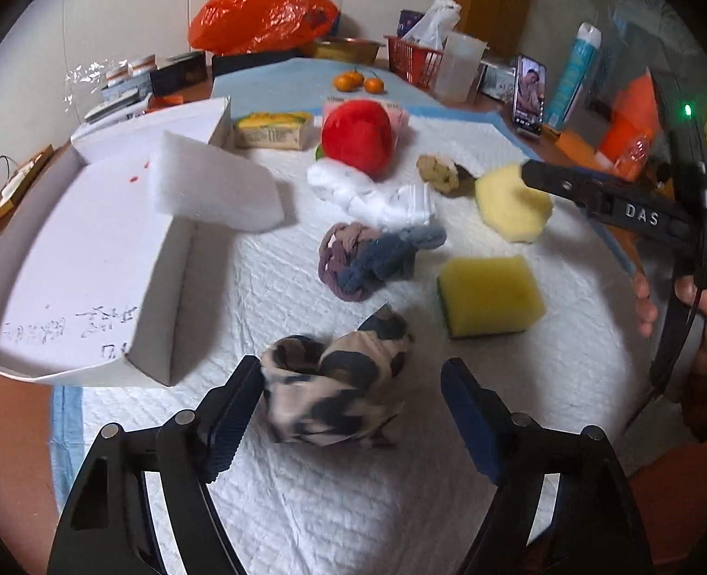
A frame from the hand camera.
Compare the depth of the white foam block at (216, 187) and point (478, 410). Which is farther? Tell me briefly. The white foam block at (216, 187) sits farther back.
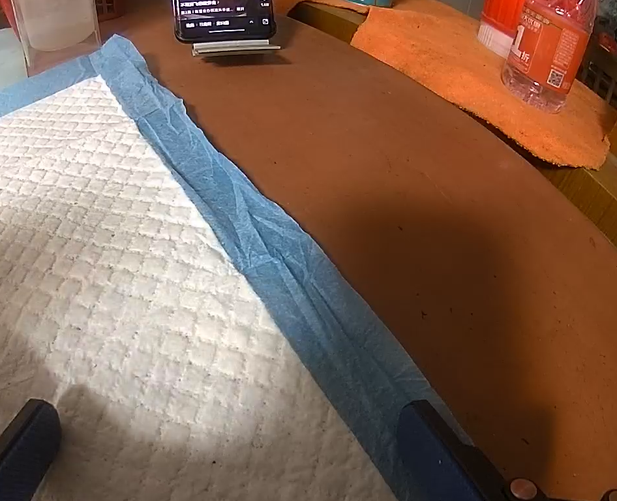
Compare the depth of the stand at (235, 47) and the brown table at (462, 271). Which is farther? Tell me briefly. The stand sits farther back.
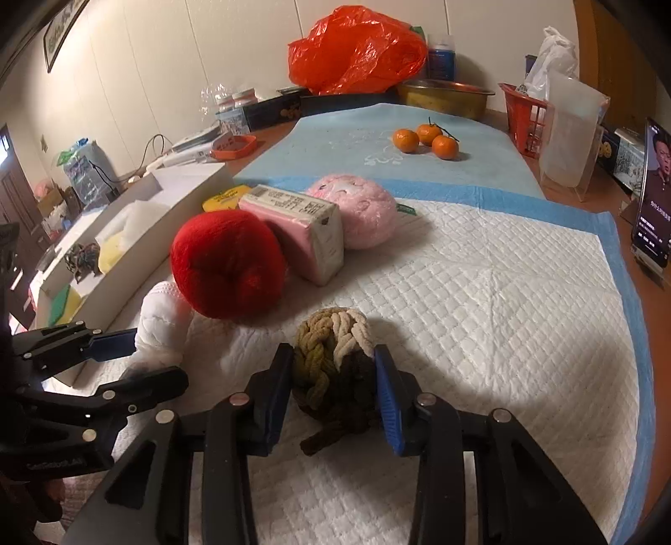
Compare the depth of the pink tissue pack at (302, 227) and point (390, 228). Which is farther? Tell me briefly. Point (390, 228) sits farther back.
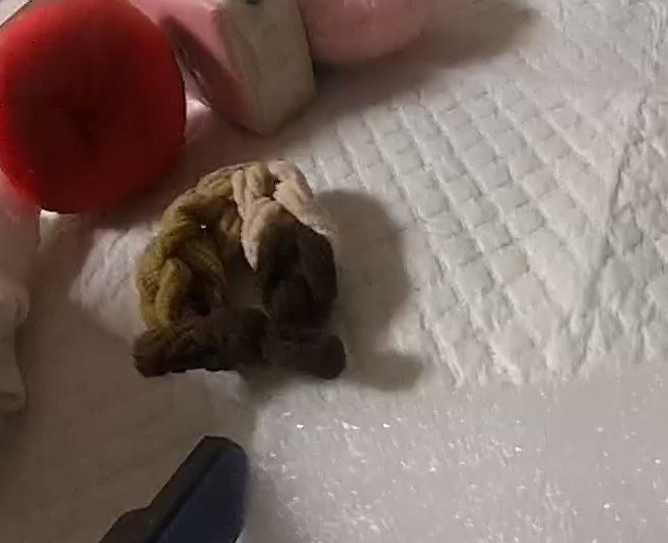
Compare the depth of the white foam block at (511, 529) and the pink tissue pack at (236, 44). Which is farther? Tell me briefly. The pink tissue pack sits farther back.
